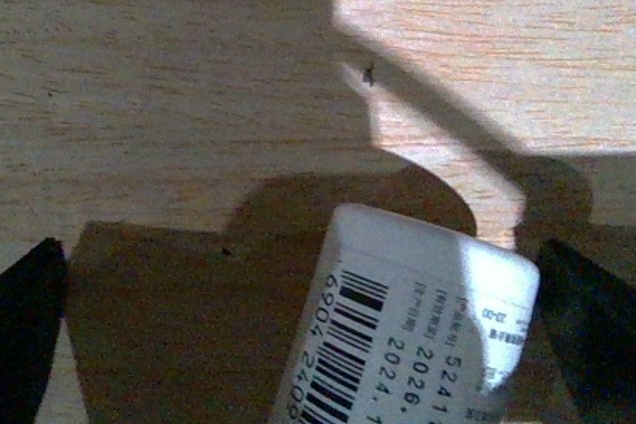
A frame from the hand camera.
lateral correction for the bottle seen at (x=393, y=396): right
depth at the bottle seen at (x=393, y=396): 8.0 cm
